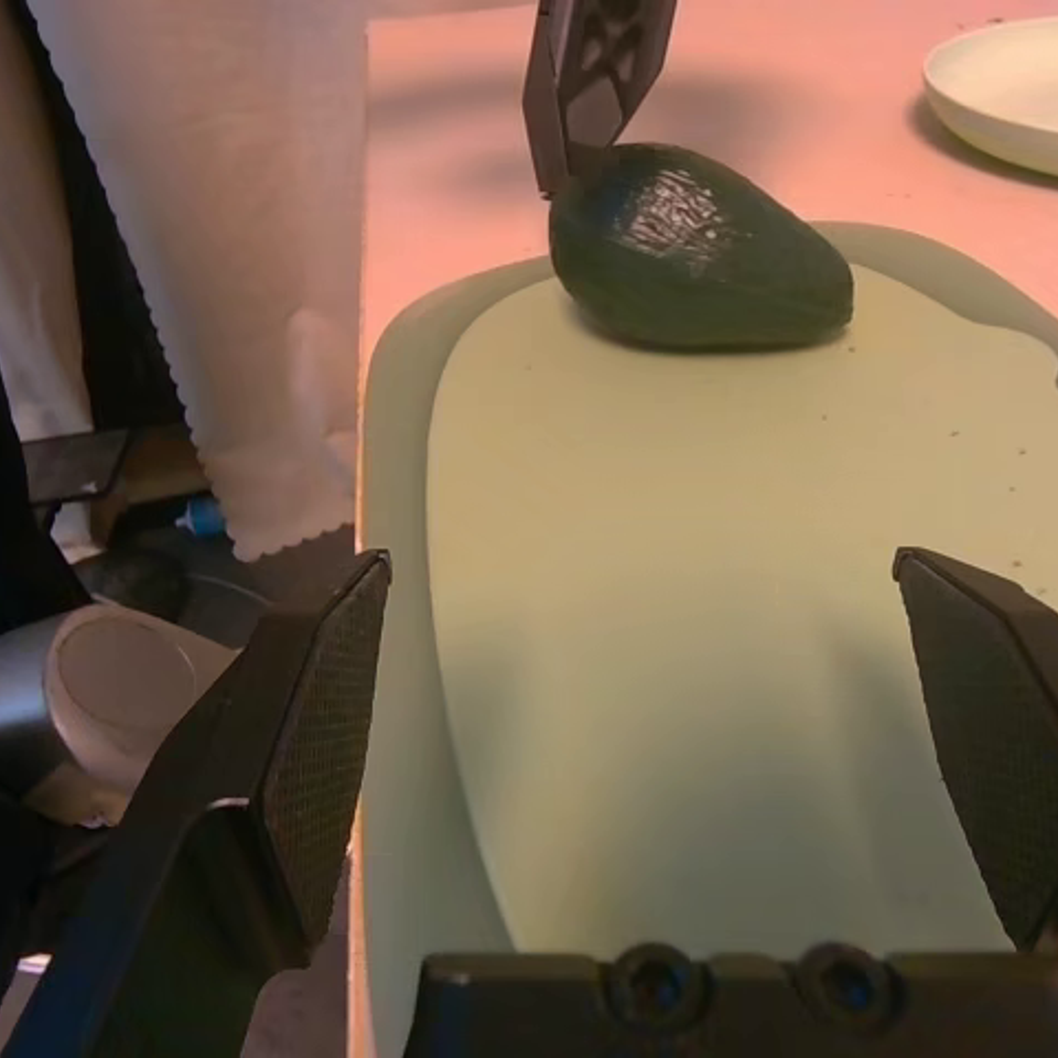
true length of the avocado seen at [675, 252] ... 0.078 meters
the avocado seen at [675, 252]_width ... 0.051 meters
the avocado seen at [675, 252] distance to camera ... 0.228 meters
